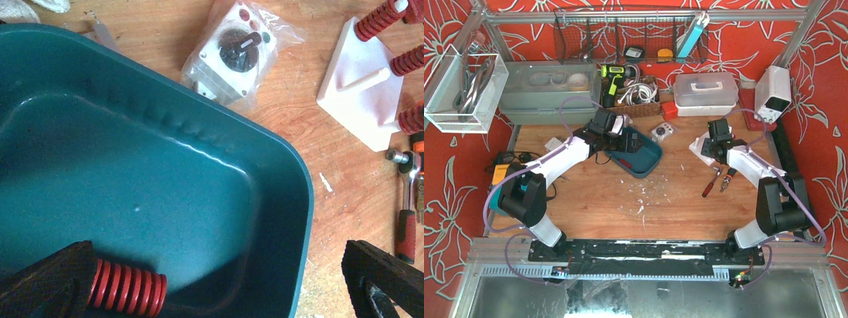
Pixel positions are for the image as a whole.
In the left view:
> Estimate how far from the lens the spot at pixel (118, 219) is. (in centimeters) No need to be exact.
20 cm
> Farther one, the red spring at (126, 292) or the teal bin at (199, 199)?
the teal bin
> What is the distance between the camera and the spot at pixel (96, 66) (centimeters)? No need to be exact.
17 cm
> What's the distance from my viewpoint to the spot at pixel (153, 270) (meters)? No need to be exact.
0.21 m
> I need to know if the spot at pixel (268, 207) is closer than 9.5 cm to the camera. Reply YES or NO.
NO
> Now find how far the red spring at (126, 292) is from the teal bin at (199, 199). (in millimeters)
93 mm
